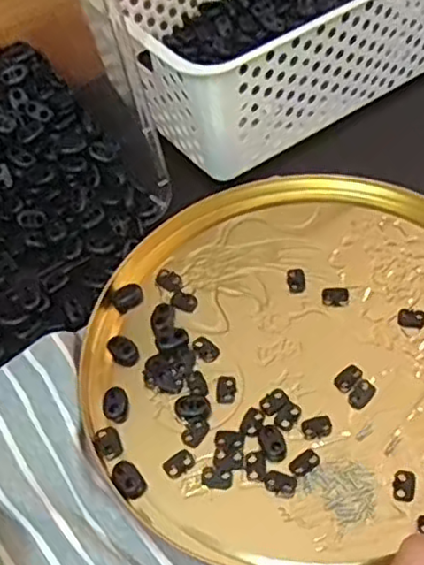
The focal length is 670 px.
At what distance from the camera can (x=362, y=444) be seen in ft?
1.275

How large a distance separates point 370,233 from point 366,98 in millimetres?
152

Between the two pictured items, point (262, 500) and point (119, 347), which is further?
point (119, 347)

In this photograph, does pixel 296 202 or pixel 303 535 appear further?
pixel 296 202

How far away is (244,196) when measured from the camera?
0.515 meters

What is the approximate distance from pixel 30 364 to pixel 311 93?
0.954 ft

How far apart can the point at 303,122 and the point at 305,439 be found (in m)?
0.270

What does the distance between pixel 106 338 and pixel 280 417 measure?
0.426 feet

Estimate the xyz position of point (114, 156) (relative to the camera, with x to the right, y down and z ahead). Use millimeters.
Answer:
(-71, -92, 519)

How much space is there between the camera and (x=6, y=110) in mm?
528

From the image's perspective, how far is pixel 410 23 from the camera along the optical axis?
21.52 inches

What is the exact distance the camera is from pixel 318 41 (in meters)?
0.488

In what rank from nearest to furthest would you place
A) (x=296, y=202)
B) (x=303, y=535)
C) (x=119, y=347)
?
(x=303, y=535) < (x=119, y=347) < (x=296, y=202)

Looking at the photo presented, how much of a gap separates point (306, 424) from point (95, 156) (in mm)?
259

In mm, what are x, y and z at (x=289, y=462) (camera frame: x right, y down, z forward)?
(46, 107, 384)

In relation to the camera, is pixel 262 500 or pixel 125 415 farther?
pixel 125 415

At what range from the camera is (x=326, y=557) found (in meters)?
0.351

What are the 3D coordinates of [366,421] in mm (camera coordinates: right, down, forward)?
(95, 85, 397)

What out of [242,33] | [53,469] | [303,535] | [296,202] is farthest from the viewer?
[242,33]

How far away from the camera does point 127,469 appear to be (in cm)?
39.5

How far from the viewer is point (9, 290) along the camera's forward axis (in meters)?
0.483

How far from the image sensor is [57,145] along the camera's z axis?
1.714 feet
